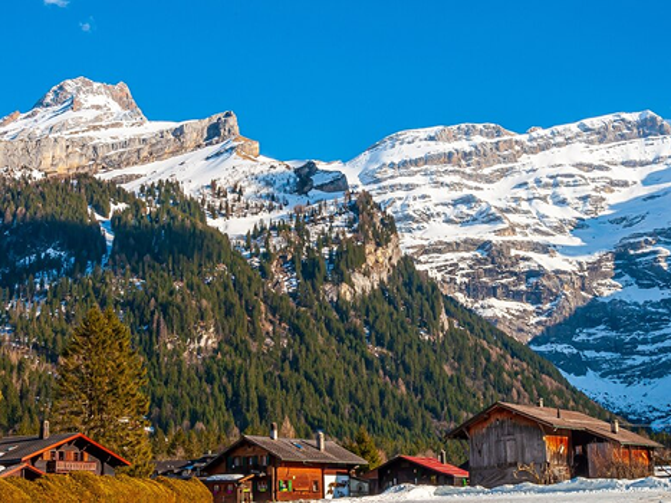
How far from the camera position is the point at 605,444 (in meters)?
69.5

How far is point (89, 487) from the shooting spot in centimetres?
4134

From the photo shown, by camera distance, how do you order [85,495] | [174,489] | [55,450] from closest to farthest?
[85,495], [174,489], [55,450]

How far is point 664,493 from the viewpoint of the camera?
146 feet

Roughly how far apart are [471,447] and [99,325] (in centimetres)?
2802

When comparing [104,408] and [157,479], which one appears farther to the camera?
[104,408]

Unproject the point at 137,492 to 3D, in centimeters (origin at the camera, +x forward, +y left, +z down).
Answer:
(4549, 886, 1076)

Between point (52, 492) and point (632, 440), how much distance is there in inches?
1807

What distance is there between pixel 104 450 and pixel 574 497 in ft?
110

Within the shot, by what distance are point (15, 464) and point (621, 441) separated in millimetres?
39439

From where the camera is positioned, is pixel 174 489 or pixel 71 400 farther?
pixel 71 400

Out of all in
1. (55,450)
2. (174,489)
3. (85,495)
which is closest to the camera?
(85,495)

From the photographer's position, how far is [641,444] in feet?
237

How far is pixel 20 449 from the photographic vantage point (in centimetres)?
6748

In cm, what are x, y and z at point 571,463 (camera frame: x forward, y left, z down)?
(7046, -1620, 1458)

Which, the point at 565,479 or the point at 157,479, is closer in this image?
the point at 157,479

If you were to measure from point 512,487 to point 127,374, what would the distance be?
27.7m

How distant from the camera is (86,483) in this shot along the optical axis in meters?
41.5

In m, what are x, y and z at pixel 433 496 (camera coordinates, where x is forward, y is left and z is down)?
(60.32, -5.76, 14.46)

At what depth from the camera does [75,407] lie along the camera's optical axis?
7184cm

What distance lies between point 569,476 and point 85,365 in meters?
33.8

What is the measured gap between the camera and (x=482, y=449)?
73.0 meters

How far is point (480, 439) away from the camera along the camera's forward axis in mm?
73303
